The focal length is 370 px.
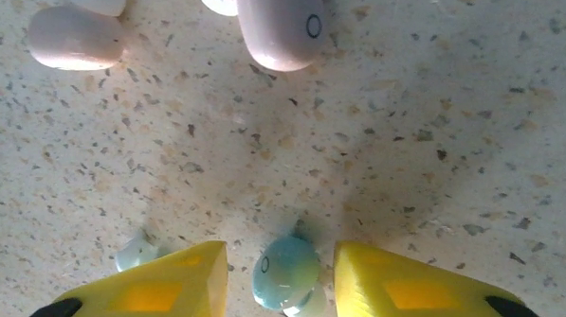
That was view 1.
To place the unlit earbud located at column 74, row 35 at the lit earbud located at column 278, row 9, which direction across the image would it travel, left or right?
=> right
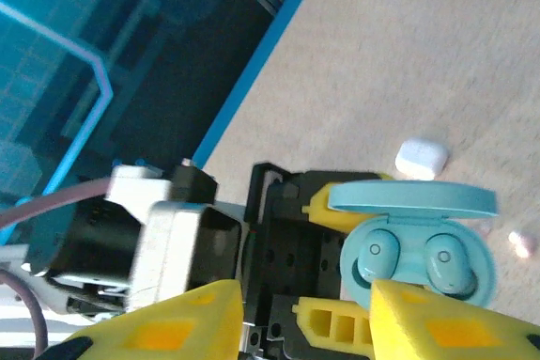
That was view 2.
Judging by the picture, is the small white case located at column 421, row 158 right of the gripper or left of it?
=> right
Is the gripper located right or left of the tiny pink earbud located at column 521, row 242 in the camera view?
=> left
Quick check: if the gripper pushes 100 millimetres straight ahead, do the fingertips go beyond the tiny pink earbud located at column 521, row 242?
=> no
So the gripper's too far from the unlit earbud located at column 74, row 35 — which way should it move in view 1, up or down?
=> up
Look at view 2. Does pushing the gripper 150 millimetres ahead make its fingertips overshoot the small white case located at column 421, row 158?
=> no
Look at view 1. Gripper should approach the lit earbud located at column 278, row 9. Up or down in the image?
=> up
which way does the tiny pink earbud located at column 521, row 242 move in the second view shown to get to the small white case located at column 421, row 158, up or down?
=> up
